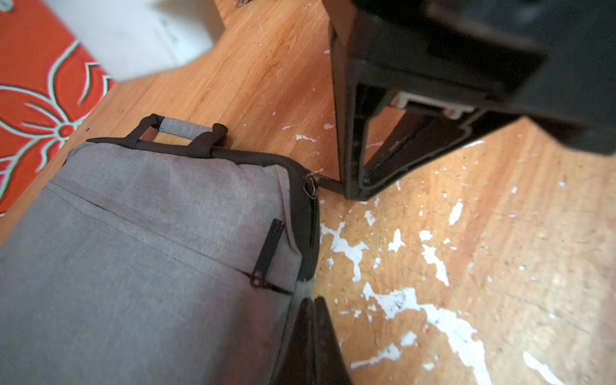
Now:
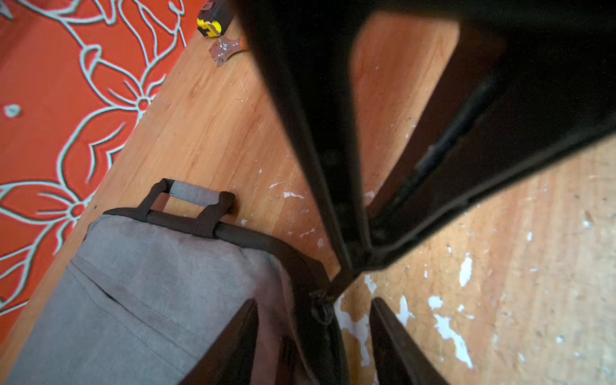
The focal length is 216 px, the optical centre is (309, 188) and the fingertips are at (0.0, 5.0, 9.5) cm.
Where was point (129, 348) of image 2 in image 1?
[119, 243]
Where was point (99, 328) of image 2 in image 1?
[86, 231]
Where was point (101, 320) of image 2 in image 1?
[88, 225]
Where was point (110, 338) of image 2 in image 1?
[99, 238]
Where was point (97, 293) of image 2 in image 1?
[83, 204]
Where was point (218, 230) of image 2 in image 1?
[214, 151]
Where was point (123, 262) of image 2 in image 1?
[112, 180]
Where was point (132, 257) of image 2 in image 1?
[122, 175]
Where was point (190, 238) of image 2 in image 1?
[185, 158]
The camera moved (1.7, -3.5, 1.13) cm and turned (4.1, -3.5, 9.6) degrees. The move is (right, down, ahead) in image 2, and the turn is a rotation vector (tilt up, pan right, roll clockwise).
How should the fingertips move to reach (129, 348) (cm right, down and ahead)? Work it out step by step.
Same point in image 1: (119, 243)
Lens distortion: small, but non-square pixels can throw off triangulation
Estimated depth ≈ 16.1 cm
Right of the camera ≈ -13.5 cm
Down from the camera ≈ 11.2 cm
From the fingertips = (right, down, depth) − fingertips = (-13.5, 11.2, 16.1) − (0.0, 5.0, 9.5) = (-13.5, 6.2, 6.6) cm
Between the fingers? no
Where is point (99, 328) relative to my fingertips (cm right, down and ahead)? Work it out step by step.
Same point in image 1: (86, 231)
Lens distortion: small, but non-square pixels can throw off triangulation
Estimated depth ≈ 18.5 cm
Right of the camera ≈ -18.1 cm
Down from the camera ≈ 11.3 cm
From the fingertips = (right, down, depth) − fingertips = (-18.1, 11.3, 18.5) − (0.0, 5.0, 9.5) = (-18.1, 6.3, 9.0) cm
Between the fingers? no
